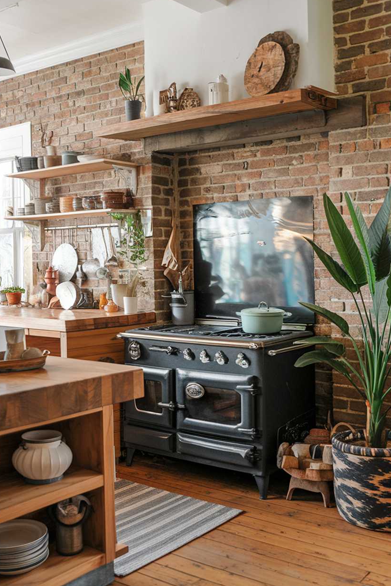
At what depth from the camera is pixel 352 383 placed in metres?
3.27

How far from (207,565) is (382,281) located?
5.39ft

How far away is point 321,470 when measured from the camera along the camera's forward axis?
3403 millimetres

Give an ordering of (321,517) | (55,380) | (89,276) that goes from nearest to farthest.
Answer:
(55,380)
(321,517)
(89,276)

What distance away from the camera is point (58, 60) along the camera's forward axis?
536 cm

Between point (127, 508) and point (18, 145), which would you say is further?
point (18, 145)

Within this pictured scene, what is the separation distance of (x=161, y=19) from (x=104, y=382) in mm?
2902

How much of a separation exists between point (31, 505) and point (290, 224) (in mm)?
2549

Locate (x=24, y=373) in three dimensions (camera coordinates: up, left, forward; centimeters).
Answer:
(-32, 67, 243)

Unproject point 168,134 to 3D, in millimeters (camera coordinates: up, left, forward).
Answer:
(1121, 193, 4369)

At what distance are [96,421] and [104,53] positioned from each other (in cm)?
355

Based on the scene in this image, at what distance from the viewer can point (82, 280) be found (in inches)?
205

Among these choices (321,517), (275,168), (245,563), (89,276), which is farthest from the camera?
(89,276)

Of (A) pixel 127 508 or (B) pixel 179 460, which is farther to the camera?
(B) pixel 179 460

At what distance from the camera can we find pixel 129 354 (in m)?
4.17

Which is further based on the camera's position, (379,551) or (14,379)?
(379,551)

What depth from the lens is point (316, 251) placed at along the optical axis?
125 inches

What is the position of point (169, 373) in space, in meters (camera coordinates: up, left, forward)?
(-0.51, 0.16, 3.92)

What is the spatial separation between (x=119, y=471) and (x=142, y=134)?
7.60 ft

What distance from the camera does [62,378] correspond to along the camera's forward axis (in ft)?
7.61

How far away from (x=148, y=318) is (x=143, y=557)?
1.96m

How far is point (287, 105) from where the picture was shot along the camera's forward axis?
352 centimetres

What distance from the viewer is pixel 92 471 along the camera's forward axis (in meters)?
2.54
